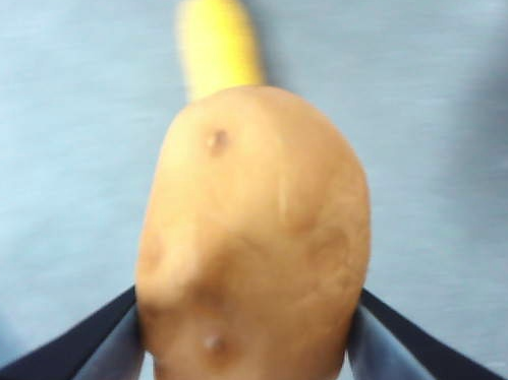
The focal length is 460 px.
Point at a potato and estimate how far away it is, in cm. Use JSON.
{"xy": [255, 256], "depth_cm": 9.1}
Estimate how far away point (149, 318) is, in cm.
10.1
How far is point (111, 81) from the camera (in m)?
0.394
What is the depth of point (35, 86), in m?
0.443
